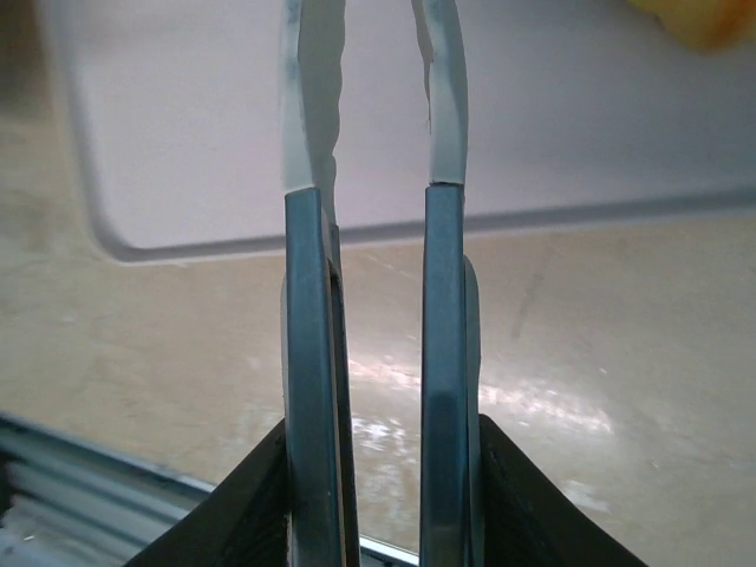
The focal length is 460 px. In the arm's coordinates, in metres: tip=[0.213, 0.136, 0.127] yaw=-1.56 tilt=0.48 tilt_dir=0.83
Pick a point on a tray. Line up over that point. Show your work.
Tray: at (603, 123)
Where the gripper would land: (385, 438)
Offset right in the image ≈ 0.044 m
Offset up in the image ≈ 0.079 m
Image right, in the arm's axes = (cos(yaw), sin(yaw)) = (cos(-1.56), sin(-1.56)) = (0.011, -1.000)
Image up, in the arm's axes = (-sin(yaw), cos(yaw)) = (1.000, 0.011)
Move = offset right × image right + offset up × image up = 0.044 × (0.011, -1.000) + 0.079 × (1.000, 0.011) = (0.079, -0.043) m
Goal = tip + move = (0.213, 0.136) + (0.079, -0.043) = (0.292, 0.093) m
Distance to move = √(0.079² + (-0.043)²) = 0.090 m
Already lined up (within 0.02 m)? 0.090 ≥ 0.02, so no
